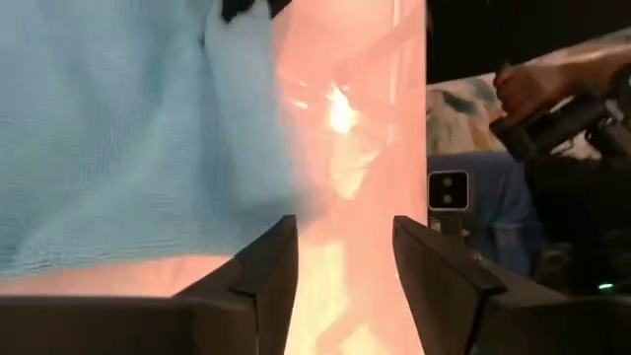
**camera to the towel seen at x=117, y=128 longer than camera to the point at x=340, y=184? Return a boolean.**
false

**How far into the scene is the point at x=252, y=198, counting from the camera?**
19.0 cm

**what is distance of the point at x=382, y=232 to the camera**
28.8 cm

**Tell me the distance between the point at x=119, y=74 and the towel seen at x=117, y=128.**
2.5 cm

